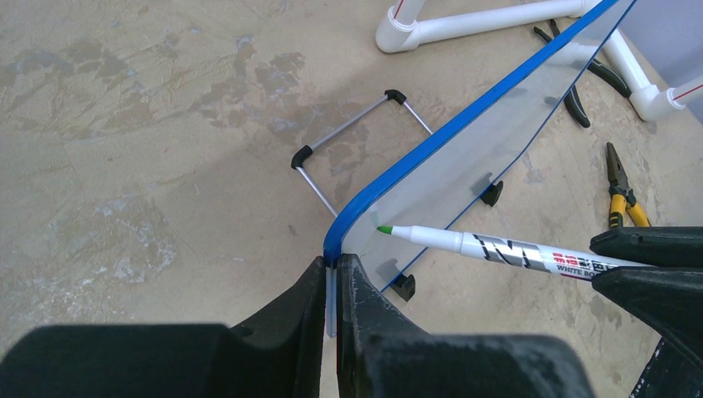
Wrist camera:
Input: Robot, is the marker under 0.05 metres from your finger tips? Answer yes or no.
Output: No
